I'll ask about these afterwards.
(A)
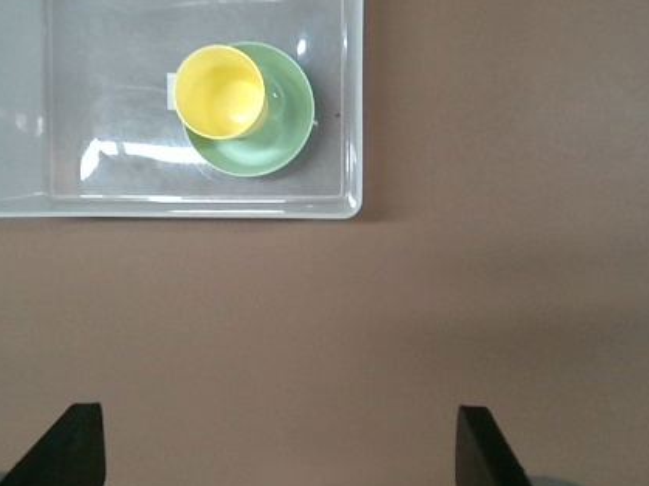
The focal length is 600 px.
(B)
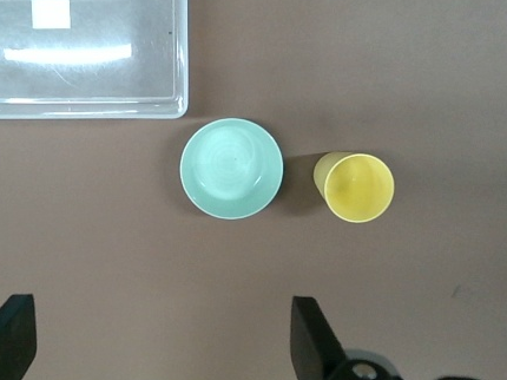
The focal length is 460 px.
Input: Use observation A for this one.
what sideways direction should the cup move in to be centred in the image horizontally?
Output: right
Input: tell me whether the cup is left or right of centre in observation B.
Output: right
